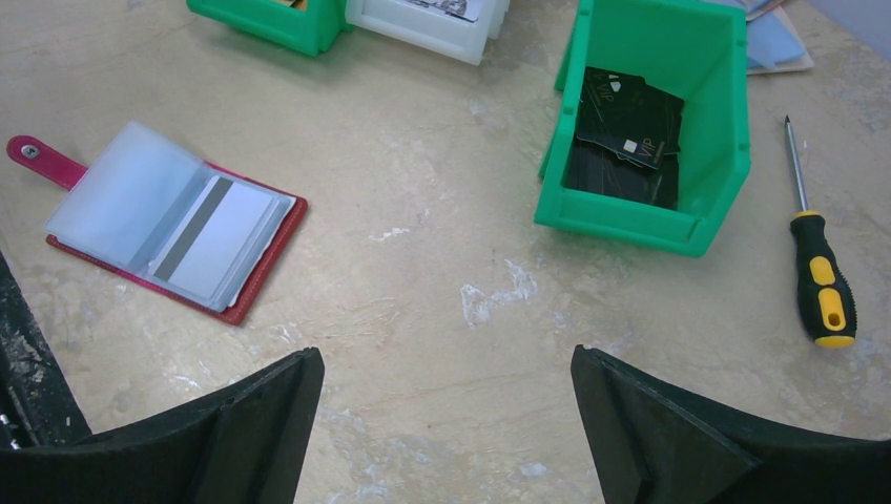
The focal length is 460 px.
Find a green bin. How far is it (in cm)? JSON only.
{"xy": [669, 41], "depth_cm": 35.2}
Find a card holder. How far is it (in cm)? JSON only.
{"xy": [28, 151], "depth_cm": 32.3}
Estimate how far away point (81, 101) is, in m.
0.37
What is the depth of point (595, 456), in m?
0.13
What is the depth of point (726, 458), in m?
0.07
